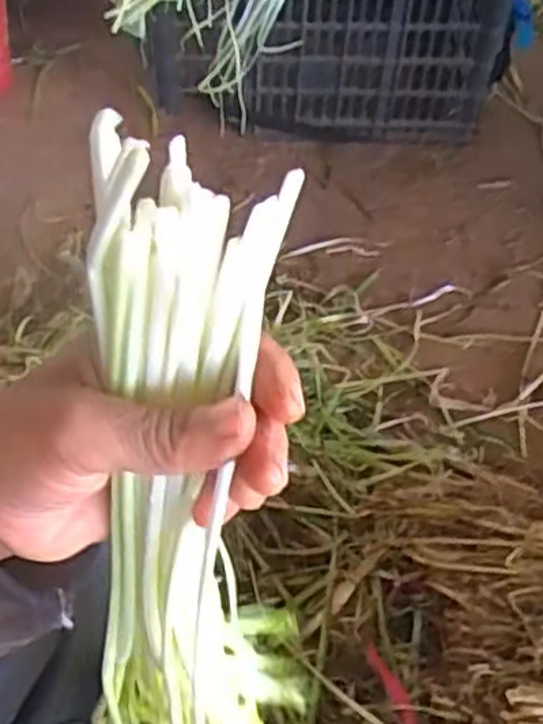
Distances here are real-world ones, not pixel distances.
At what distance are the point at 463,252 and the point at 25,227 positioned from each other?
612 millimetres

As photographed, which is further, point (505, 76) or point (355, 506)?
point (505, 76)

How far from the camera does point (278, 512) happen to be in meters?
0.888

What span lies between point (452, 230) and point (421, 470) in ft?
1.465

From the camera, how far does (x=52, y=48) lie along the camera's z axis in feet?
4.958

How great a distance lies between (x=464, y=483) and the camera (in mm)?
921

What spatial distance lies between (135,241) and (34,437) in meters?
0.066

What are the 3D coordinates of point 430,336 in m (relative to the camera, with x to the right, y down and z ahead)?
(0.201, -0.030, 1.116)

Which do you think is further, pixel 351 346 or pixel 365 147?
pixel 365 147

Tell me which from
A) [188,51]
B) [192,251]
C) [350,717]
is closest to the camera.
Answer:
[192,251]

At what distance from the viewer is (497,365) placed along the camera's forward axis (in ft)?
3.554

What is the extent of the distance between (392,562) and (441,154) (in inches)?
29.05

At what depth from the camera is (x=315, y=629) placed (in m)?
0.817

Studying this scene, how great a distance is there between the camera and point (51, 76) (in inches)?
60.96

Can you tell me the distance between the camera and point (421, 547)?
819 millimetres

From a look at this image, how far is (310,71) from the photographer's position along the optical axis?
1284 millimetres

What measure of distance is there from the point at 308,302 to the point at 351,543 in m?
0.374

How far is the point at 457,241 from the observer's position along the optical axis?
122.7 cm

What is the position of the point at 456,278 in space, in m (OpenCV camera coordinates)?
(0.245, -0.109, 1.179)

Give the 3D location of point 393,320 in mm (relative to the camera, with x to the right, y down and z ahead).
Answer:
(155, -51, 1119)

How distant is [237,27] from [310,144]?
27.5cm

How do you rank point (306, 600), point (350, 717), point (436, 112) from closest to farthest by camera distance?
point (350, 717), point (306, 600), point (436, 112)

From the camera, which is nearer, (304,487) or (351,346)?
(304,487)
